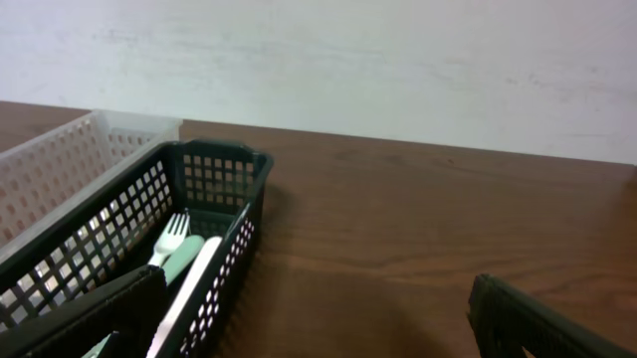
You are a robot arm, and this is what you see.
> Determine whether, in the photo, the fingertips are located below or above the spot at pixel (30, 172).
Below
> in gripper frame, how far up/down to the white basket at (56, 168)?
Down: 2.6 in
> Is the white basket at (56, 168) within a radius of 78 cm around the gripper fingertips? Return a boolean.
True
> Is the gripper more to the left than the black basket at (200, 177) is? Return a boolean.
False
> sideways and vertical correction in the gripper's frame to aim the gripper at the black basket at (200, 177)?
Left: 5.2 in and down: 3.2 in
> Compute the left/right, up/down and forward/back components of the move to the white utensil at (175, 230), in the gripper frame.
Left: 5.9 in, down: 4.8 in and forward: 8.5 in
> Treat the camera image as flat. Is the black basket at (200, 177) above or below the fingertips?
Above
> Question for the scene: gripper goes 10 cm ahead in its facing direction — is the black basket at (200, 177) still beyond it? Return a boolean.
True
